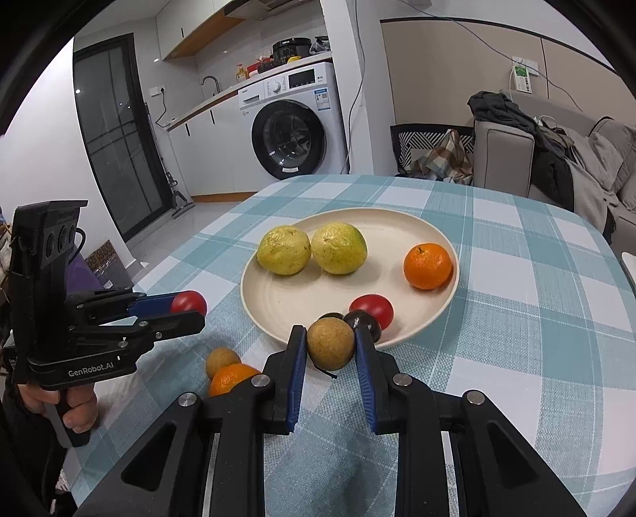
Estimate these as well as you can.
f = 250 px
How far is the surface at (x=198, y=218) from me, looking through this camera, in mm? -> 1732 mm from the camera.
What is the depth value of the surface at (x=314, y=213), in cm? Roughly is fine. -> Roughly 36 cm from the viewpoint.
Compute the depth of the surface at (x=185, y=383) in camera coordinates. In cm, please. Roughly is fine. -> Its depth is about 16 cm.
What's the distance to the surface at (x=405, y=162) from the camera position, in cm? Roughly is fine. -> 141 cm or so.
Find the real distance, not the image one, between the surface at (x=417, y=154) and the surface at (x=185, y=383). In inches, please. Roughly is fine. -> Straight line: 63 in.
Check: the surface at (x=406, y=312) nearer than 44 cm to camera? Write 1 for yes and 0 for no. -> 1
